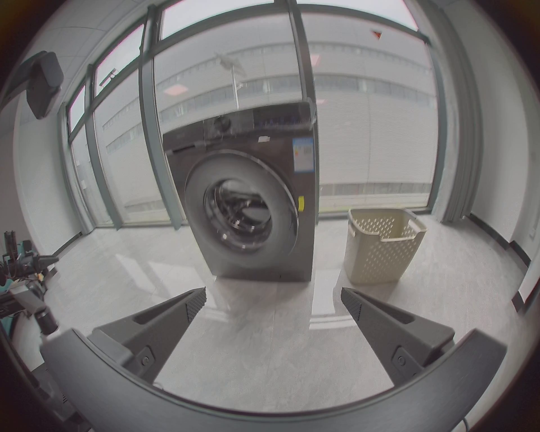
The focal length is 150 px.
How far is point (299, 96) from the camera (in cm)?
94.0
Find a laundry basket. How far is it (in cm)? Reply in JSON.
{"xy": [375, 242], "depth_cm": 53.3}
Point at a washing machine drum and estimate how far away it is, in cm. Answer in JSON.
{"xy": [240, 209], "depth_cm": 62.8}
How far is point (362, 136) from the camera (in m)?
0.988
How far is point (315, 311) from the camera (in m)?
0.595
